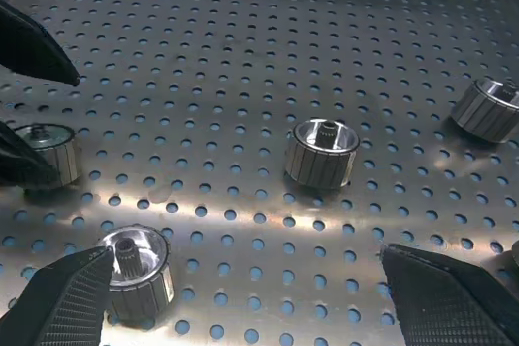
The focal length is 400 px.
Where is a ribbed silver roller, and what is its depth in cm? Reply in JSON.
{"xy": [322, 148], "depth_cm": 20.8}
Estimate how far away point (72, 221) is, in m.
0.217
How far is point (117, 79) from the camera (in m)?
0.286
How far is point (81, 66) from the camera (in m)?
0.293
